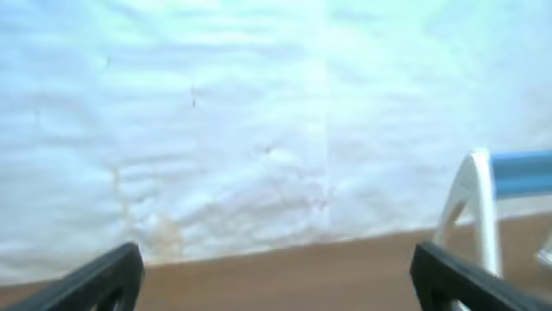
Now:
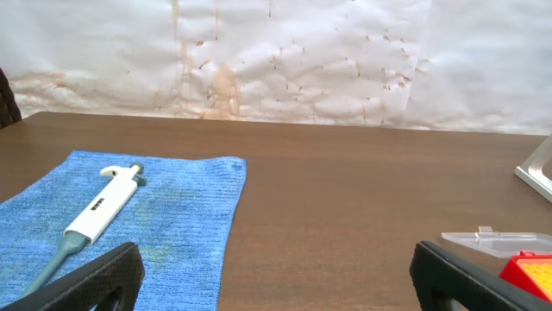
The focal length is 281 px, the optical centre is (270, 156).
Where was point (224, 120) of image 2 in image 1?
[168, 263]
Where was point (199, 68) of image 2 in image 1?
[140, 222]
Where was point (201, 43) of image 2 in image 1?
[141, 201]
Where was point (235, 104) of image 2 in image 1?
[177, 248]
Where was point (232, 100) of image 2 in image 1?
[174, 244]
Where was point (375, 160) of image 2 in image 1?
[310, 287]
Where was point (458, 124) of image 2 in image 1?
[374, 231]
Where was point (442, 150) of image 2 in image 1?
[364, 262]
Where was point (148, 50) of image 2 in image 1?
[90, 213]
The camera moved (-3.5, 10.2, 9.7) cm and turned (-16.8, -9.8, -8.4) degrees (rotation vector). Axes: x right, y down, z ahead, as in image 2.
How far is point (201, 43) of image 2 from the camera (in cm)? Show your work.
In image 1: (141, 201)
Lens distortion: small
Without the rotation = (141, 201) rotated by (16.8, 9.8, 8.4) degrees = (196, 103)
Parallax in y = 103 - 43 = 60 px
Pixels from centre = 103 - 156 = -53 px
Depth = (focal length * move down - pixels from centre * move ahead) / parallax = (281 * 10.2 - (-53) * 9.7) / 60 = (2866.2 - (-514.1)) / 60 = 3380.3 / 60 = 56.3 cm
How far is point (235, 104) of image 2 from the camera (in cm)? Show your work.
In image 1: (177, 248)
Lens distortion: small
Without the rotation = (177, 248) rotated by (16.8, 9.8, 8.4) degrees = (225, 151)
Parallax in y = 151 - 104 = 47 px
Pixels from centre = 151 - 156 = -5 px
Depth = (focal length * move down - pixels from centre * move ahead) / parallax = (281 * 10.2 - (-5) * 9.7) / 47 = (2866.2 - (-48.5)) / 47 = 2914.7 / 47 = 62.0 cm
